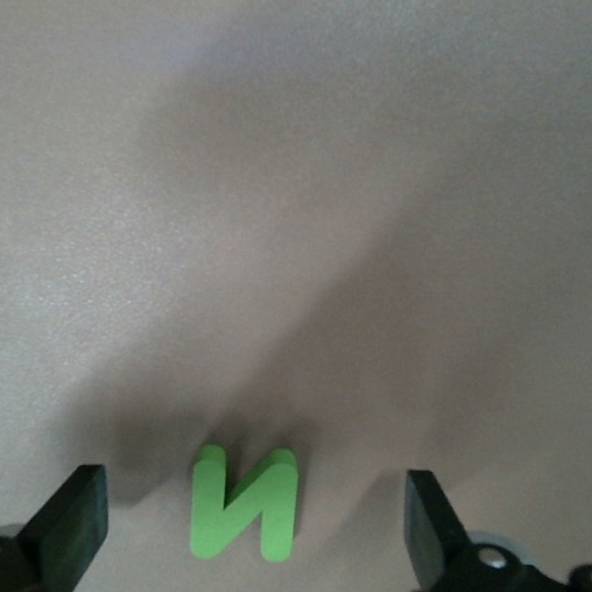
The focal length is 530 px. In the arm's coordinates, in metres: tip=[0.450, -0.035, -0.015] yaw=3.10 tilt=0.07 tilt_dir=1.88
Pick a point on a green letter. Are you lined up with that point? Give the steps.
Green letter: pixel (265, 491)
Spot straight below the gripper: (256, 496)
Error right in the picture ~ 0.003 m
Error up in the picture ~ 0.009 m
Picture right, in the arm's axes = (cos(yaw), sin(yaw)) = (cos(3.10), sin(3.10)) = (-0.999, 0.042)
Picture up, in the arm's axes = (-sin(yaw), cos(yaw)) = (-0.042, -0.999)
Move = error right * picture right + error up * picture up = 0.003 * (-0.999, 0.042) + 0.009 * (-0.042, -0.999) = (-0.003, -0.009) m
Goal = tip + move = (0.450, -0.035) + (-0.003, -0.009) = (0.447, -0.044) m
Distance to move = sqrt((-0.003)**2 + (-0.009)**2) = 0.009 m
Lined up (within 0.02 m)? 0.009 < 0.02, so yes
